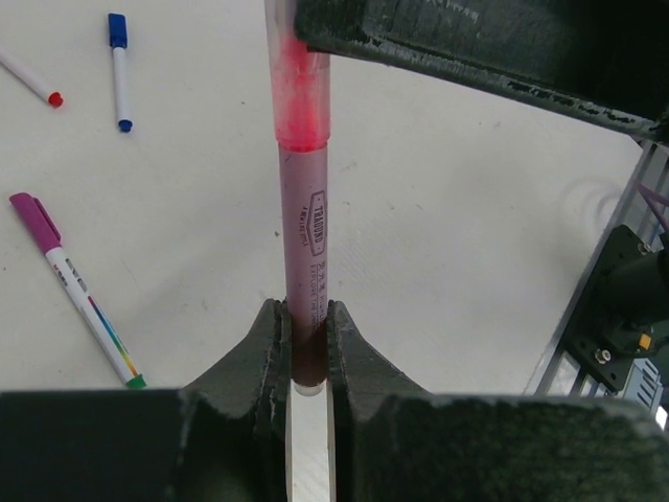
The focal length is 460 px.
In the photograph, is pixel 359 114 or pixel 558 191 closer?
pixel 359 114

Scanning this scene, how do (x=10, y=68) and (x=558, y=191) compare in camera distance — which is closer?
(x=10, y=68)

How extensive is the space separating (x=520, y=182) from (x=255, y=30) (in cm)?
30.6

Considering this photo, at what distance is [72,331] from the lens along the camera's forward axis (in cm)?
26.0

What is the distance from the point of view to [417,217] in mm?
406

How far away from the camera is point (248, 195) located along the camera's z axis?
1.128 ft

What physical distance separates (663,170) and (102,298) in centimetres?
70.4

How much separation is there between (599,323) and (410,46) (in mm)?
443

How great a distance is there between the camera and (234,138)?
35.9cm

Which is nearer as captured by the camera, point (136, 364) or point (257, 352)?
point (257, 352)

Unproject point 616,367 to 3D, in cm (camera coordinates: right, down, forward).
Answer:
(26.4, 11.0, 43.1)

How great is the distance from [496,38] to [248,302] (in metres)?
0.252

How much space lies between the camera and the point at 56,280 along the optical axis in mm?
267

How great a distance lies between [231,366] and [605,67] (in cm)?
9.5

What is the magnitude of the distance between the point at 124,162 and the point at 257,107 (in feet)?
0.399

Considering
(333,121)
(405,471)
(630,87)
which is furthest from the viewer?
(333,121)

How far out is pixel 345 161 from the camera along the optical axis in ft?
1.303

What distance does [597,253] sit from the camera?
494 mm

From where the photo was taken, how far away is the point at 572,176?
529 mm

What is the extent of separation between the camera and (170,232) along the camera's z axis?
12.09 inches

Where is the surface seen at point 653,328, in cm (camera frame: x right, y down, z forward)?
(31.8, 7.8, 46.0)

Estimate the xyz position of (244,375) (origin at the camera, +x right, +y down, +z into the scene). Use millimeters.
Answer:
(-17, 24, 86)

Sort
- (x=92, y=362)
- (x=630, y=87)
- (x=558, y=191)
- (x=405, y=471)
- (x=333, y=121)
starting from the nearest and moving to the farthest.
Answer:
(x=405, y=471)
(x=630, y=87)
(x=92, y=362)
(x=333, y=121)
(x=558, y=191)
